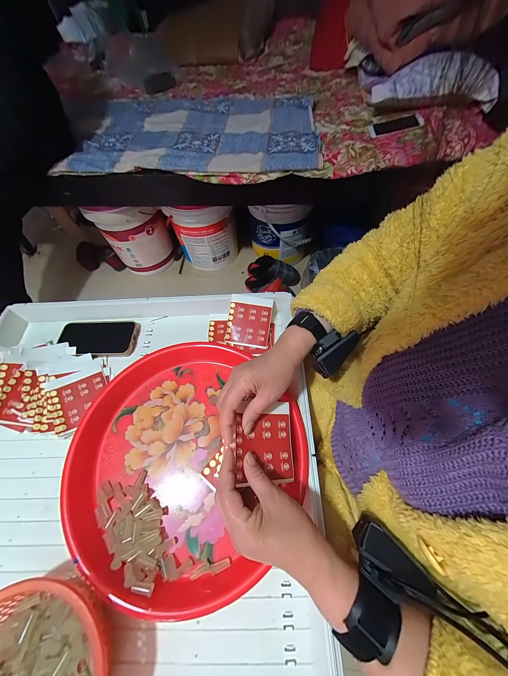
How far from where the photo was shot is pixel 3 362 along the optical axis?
1.303ft

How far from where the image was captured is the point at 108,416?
0.391m

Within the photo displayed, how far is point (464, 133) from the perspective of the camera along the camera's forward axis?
0.615 metres

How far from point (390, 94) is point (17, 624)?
4.142 ft

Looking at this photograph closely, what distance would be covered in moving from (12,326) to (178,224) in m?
0.718

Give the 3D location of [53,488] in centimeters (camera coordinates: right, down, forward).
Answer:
(-29.8, 22.5, 35.4)

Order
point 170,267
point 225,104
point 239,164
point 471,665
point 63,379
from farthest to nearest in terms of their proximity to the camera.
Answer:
point 170,267 > point 225,104 > point 239,164 > point 63,379 > point 471,665

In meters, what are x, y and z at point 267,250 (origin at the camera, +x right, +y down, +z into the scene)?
(0.063, -0.404, 1.091)

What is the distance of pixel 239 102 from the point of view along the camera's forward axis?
0.902 meters

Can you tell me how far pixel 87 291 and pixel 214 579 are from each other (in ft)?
4.782

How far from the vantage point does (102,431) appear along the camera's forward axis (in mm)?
382

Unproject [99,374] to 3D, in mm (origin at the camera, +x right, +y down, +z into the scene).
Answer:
(-279, 65, 428)

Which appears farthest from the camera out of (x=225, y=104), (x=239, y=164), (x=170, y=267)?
(x=170, y=267)

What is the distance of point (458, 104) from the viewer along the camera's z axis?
2.267 ft

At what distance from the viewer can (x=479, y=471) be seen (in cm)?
15.3

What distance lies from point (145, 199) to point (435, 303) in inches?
37.78

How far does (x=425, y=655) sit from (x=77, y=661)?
0.318m

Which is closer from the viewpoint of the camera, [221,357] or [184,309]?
[221,357]

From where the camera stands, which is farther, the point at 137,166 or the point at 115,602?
the point at 137,166

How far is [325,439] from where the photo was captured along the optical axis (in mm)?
400

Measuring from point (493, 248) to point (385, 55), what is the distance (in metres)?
0.963

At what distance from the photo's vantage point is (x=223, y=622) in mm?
284
